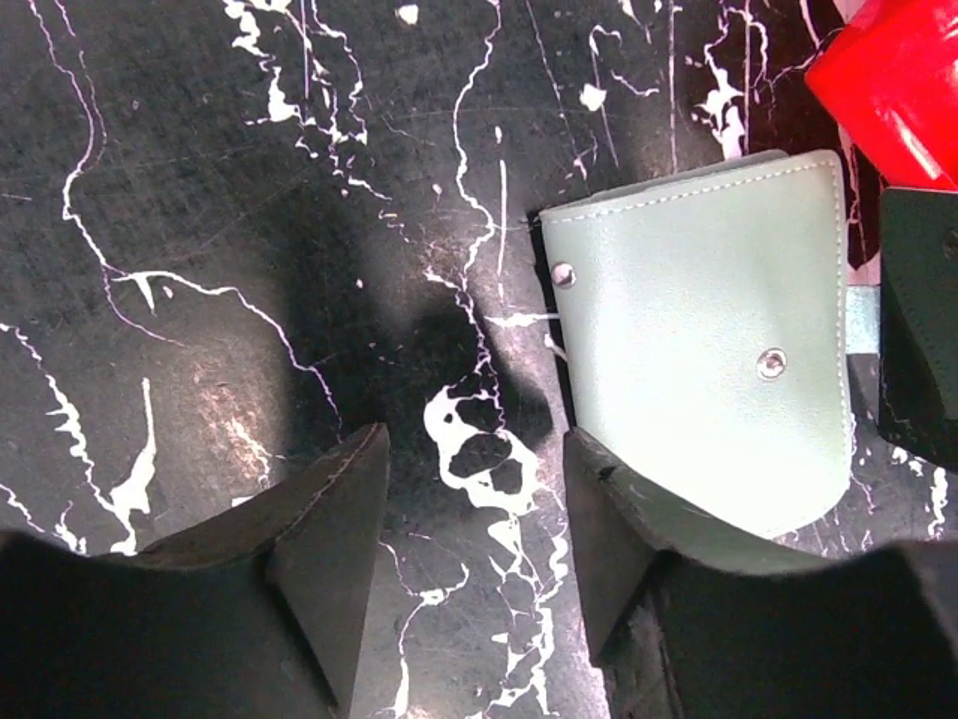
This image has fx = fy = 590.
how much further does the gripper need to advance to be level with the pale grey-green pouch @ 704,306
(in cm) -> 2.6 cm
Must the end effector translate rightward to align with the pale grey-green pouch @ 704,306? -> yes
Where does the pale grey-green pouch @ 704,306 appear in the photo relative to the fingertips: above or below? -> above
